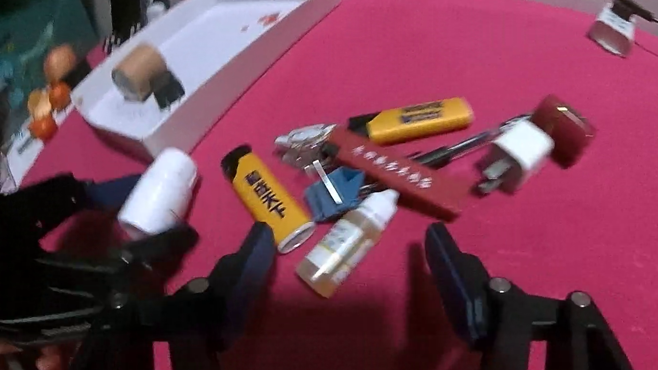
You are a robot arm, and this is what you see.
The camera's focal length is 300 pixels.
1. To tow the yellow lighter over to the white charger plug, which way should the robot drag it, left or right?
Right.
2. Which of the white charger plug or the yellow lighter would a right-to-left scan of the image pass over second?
The yellow lighter.
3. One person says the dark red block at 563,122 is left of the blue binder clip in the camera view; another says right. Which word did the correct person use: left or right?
Right.
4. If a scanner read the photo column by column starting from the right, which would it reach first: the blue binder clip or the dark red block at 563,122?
The dark red block.
